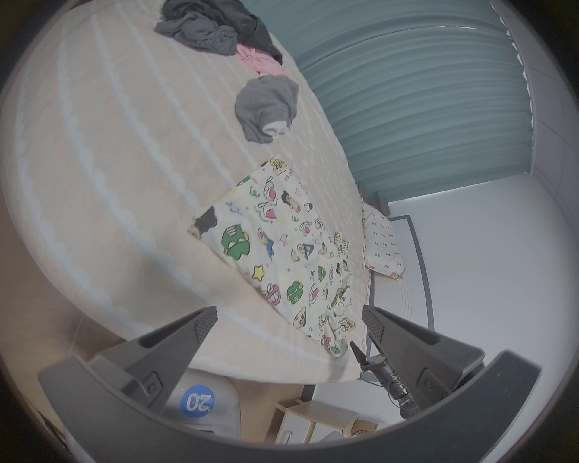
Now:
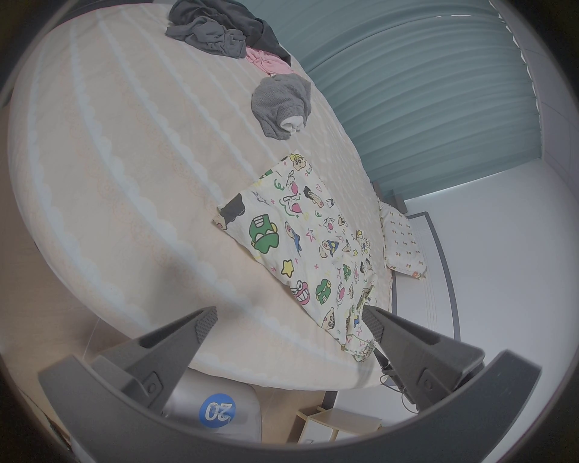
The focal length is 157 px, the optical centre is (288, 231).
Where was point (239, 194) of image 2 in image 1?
[212, 207]
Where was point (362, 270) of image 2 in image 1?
[338, 271]
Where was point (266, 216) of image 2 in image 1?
[238, 226]
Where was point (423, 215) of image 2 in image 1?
[405, 218]
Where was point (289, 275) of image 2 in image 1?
[260, 279]
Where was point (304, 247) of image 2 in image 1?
[276, 252]
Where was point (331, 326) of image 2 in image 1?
[302, 324]
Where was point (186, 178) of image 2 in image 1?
[165, 189]
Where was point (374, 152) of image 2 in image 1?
[361, 154]
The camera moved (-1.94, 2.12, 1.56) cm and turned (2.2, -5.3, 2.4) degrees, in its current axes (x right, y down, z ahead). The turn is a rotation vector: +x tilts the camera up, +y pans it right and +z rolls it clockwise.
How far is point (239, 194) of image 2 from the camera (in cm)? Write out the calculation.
In image 1: (212, 207)
Lens distortion: small
Without the rotation = (212, 207) rotated by (-2.2, 5.3, -2.4) degrees = (229, 217)
Disparity in y = 217 - 194 = 23 px
Pixels from centre = 217 - 231 = -14 px
Depth = (focal length · move down - pixels from centre · move ahead) / disparity = (157 · 2.12 - (-14) · 1.56) / 23 = (332.84 - (-21.84)) / 23 = 354.68 / 23 = 15.4 cm
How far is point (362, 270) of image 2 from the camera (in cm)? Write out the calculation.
In image 1: (338, 271)
Lens distortion: small
Without the rotation = (338, 271) rotated by (-2.2, 5.3, -2.4) degrees = (357, 276)
Disparity in y = 276 - 270 = 6 px, too small to triangulate
Depth by eye ≈ 49.8 cm
